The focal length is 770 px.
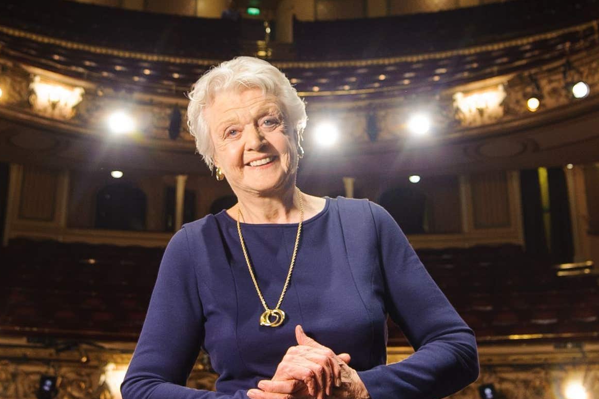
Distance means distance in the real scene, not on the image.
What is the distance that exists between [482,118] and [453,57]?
336 centimetres

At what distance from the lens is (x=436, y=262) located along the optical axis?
48.0 feet

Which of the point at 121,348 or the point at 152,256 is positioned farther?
the point at 152,256

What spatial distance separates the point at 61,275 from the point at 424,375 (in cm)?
1263

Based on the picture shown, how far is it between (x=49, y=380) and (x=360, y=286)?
25.7ft

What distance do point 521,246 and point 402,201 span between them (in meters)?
2.84

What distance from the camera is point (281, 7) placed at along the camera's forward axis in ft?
61.6

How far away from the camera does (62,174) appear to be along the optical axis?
55.0 feet

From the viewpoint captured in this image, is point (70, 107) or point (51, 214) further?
point (51, 214)

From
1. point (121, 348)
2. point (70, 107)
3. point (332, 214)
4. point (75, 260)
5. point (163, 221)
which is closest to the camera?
point (332, 214)

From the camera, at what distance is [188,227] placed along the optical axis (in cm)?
124

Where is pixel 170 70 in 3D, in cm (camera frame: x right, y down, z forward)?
(-234, -233, 1393)

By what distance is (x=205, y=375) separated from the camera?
8.78 metres

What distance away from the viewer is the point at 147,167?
1264cm

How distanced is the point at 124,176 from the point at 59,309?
7.46m

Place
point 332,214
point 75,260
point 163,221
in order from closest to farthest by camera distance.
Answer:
point 332,214, point 75,260, point 163,221

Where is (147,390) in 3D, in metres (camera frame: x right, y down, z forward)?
(-0.21, 0.26, 1.02)

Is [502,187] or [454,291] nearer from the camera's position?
[454,291]

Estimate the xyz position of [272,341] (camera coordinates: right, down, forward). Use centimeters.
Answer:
(-4, 20, 105)

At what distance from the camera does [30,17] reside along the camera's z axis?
15830mm

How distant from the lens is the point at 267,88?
47.6 inches

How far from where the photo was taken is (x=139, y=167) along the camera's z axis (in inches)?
498

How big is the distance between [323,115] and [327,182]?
5409mm
